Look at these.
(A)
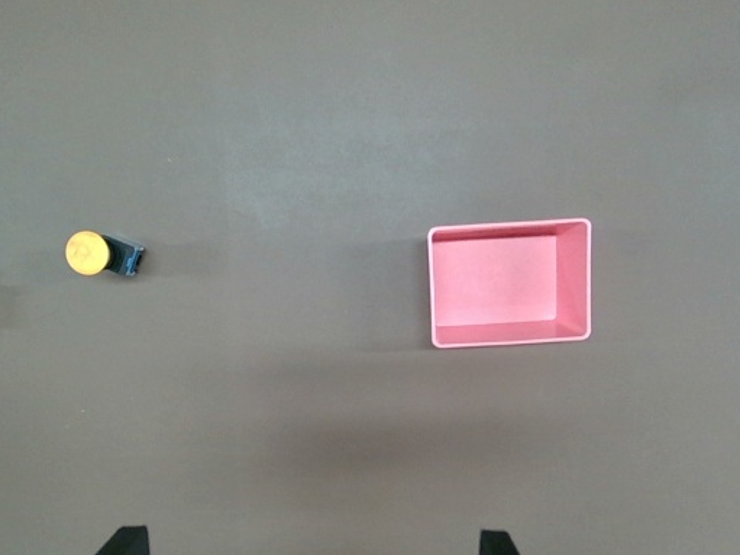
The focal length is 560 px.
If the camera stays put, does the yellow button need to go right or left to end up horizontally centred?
Right
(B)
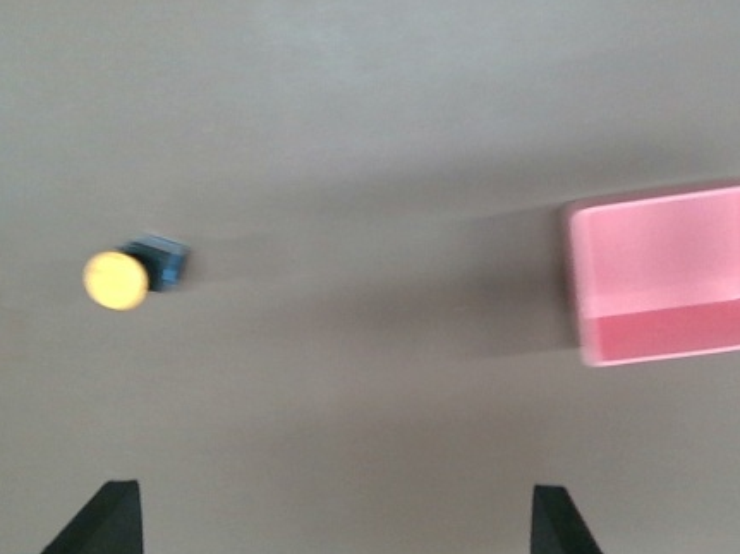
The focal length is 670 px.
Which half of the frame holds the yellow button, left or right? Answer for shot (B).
Left
